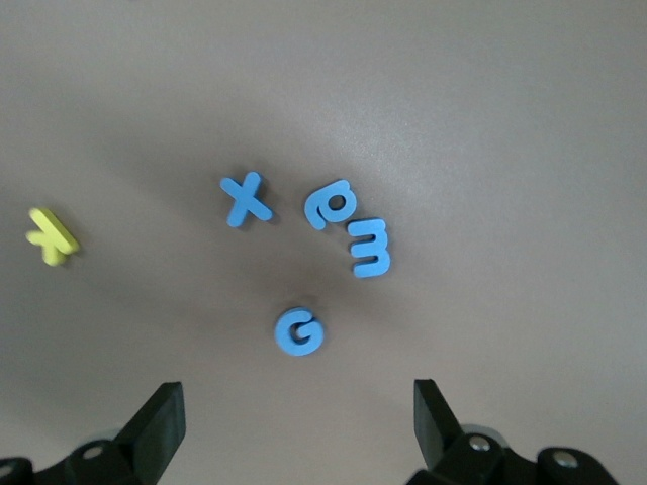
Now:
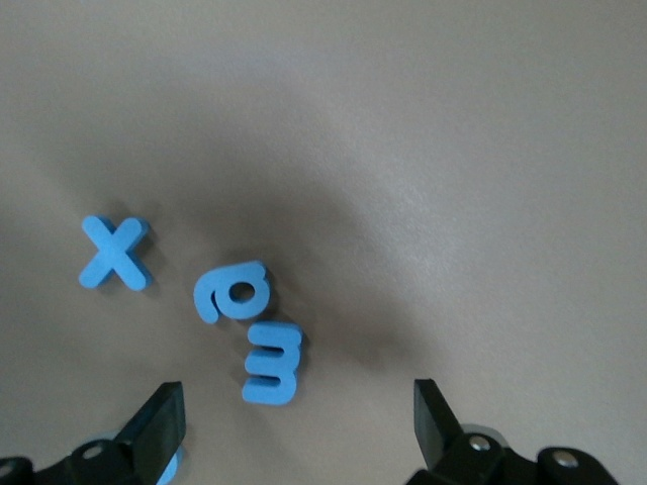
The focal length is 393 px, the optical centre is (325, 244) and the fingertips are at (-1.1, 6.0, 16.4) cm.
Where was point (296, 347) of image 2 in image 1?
[383, 231]
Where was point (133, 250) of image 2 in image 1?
[258, 193]
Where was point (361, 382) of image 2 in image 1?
[431, 255]
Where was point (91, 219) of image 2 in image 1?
[225, 180]
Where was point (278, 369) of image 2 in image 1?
[375, 249]
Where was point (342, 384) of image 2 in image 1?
[420, 254]
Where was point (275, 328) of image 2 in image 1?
[365, 222]
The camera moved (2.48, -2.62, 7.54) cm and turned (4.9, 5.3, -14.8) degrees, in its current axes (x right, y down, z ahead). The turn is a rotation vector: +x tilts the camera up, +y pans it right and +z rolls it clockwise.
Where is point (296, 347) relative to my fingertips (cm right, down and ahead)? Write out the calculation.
Same point in image 1: (383, 231)
Lens distortion: small
Without the rotation = (383, 231) rotated by (-4.9, -5.3, 14.8) degrees = (344, 275)
Disparity in y = 275 - 347 = -72 px
Pixels from centre = 275 - 244 = 31 px
Depth = (focal length * move down - pixels from centre * move ahead) / disparity = (393 * (-2.62) - 31 * 7.54) / (-72) = (-1029.66 - 233.74) / (-72) = -1263.4 / (-72) = 17.5 cm
Right of the camera = (x - centre x) * depth / focal length = (296 - 325) * 17.5 / 393 = -1.3 cm
Down from the camera = (y - centre y) * depth / focal length = (347 - 244) * 17.5 / 393 = 4.6 cm
From the fingertips = (right, down, depth) - fingertips = (-1.3, 4.6, 17.5) - (-1.1, 6.0, 16.4) = (-0.2, -1.4, 1.1) cm
Between the fingers? maybe
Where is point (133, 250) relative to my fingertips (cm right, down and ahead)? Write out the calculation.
Same point in image 1: (258, 193)
Lens distortion: small
Without the rotation = (258, 193) rotated by (-4.9, -5.3, 14.8) degrees = (232, 206)
Disparity in x = 232 - 133 = 99 px
Pixels from centre = 232 - 325 = -93 px
Depth = (focal length * move right - pixels from centre * move ahead) / disparity = (393 * 2.48 - (-93) * 7.54) / 99 = (974.64 - (-701.22)) / 99 = 1675.86 / 99 = 16.9 cm
Right of the camera = (x - centre x) * depth / focal length = (133 - 325) * 16.9 / 393 = -8.3 cm
Down from the camera = (y - centre y) * depth / focal length = (250 - 244) * 16.9 / 393 = 0.3 cm
From the fingertips = (right, down, depth) - fingertips = (-8.3, 0.3, 16.9) - (-1.1, 6.0, 16.4) = (-7.2, -5.7, 0.5) cm
Between the fingers? no
